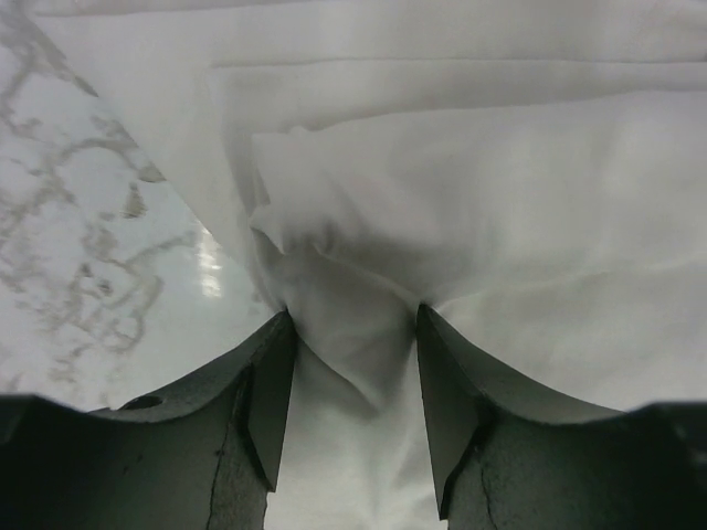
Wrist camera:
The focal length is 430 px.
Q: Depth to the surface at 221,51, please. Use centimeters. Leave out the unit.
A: 12.6
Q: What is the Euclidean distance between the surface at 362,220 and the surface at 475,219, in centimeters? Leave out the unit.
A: 3.7
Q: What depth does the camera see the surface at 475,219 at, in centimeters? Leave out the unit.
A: 14.0
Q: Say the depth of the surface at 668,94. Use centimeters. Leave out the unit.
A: 13.5
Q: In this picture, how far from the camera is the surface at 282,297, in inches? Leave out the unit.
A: 5.8
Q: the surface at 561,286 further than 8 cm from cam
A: yes
